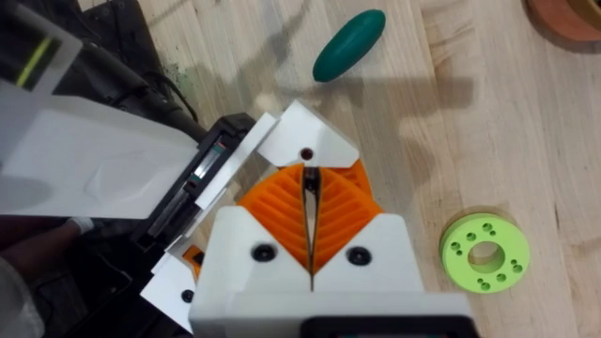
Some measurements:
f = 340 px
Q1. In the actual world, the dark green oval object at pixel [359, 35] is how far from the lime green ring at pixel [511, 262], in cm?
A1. 29.1

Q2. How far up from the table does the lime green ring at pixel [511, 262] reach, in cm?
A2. 1.8

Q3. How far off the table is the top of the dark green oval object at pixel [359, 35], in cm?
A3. 3.4

